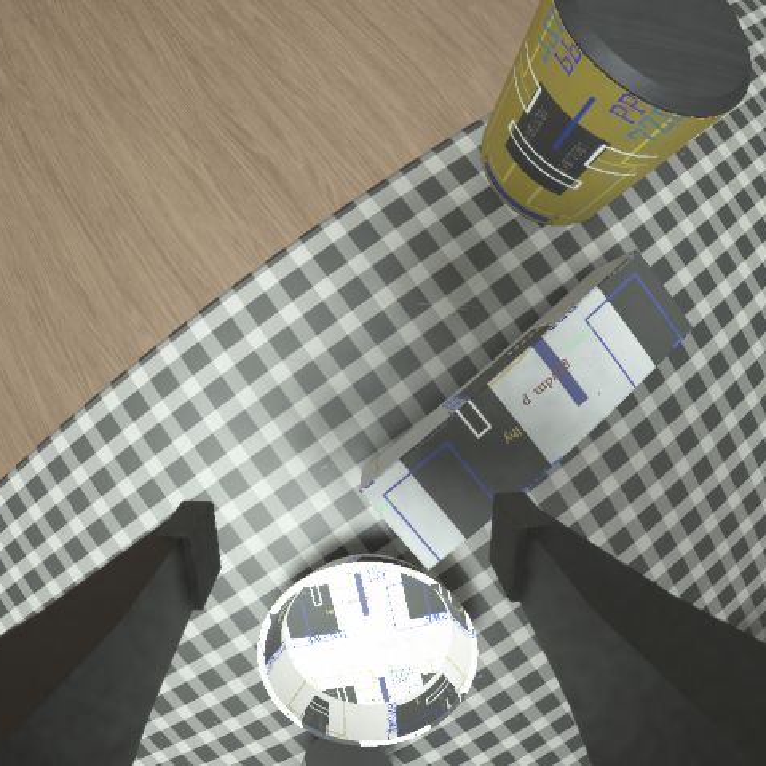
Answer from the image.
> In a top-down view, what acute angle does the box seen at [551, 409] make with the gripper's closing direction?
38 deg
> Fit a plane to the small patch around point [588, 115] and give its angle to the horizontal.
90 deg
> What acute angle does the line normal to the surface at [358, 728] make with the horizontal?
12 deg
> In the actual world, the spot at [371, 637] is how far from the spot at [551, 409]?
12.9 cm
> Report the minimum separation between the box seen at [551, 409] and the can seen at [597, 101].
2.2 cm
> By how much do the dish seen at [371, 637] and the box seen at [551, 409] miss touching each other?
0.6 cm
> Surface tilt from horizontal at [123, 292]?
0 deg
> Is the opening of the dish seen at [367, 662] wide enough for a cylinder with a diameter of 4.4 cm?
yes
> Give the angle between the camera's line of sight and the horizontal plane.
89 deg
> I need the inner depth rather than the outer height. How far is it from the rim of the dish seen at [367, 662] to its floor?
2.4 cm
